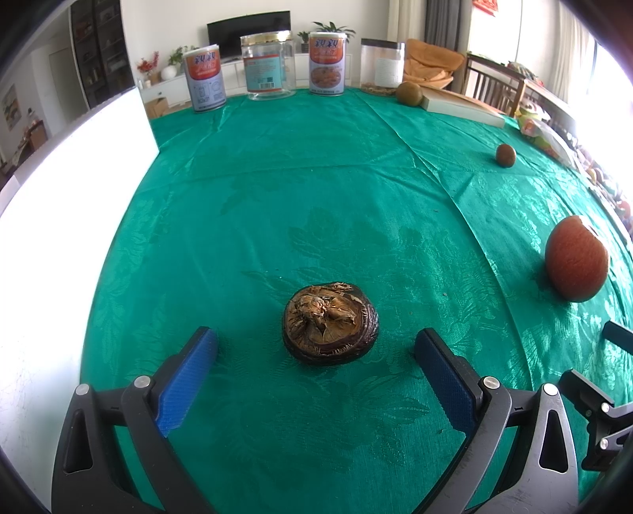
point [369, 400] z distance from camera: 3.7 inches
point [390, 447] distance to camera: 3.2 inches
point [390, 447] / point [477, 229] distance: 6.3 inches
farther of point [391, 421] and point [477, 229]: point [477, 229]
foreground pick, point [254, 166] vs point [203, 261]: point [203, 261]
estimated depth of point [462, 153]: 9.2 inches
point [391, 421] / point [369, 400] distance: 0.6 inches
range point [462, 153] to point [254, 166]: 9.5 inches
